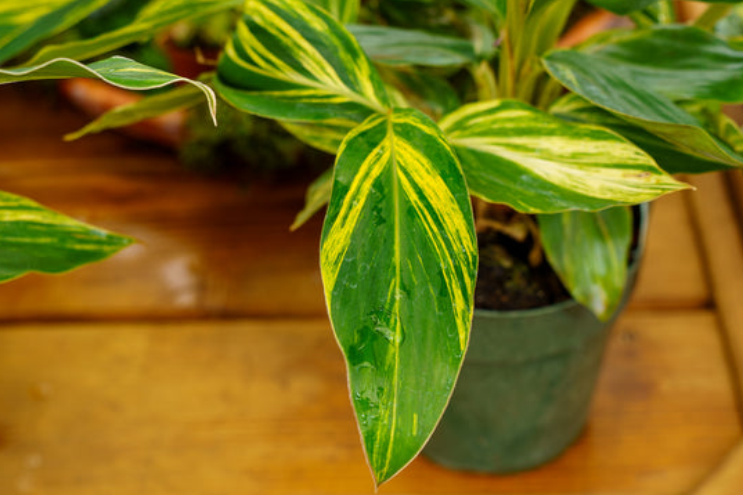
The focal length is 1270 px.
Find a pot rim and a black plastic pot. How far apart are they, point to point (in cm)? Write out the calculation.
Pot rim: pixel (573, 302), depth ≈ 66.4 cm
Black plastic pot: pixel (526, 383), depth ≈ 70.7 cm
Difference in the image plane ≈ 5.6 cm
Depth difference = 70.7 - 66.4 = 4.3 cm
Distance = sqrt(difference in the image plane^2 + depth difference^2) = sqrt(5.6^2 + 4.3^2) = 7.1 cm
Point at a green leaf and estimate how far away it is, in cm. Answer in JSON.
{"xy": [397, 281], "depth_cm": 54.3}
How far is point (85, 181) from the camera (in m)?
0.942
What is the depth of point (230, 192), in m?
0.934
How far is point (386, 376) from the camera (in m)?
0.522
